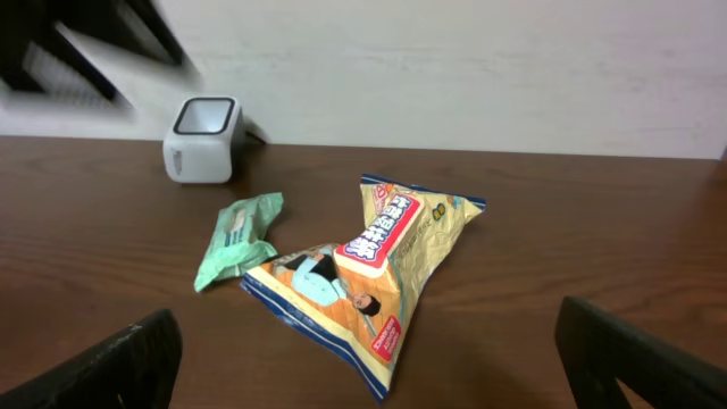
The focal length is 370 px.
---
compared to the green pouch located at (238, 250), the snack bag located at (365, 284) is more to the right in this shot.
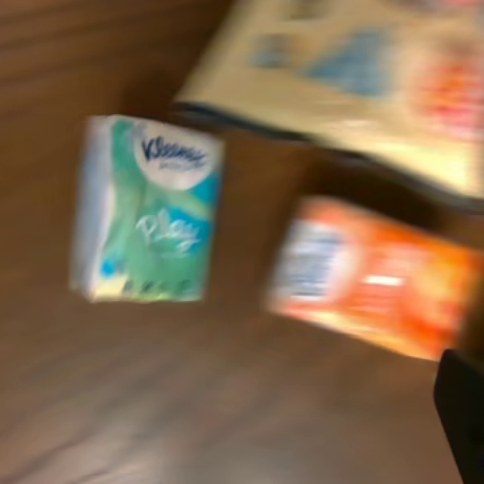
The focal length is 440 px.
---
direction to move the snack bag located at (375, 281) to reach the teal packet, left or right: left
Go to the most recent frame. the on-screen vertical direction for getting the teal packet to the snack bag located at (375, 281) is down
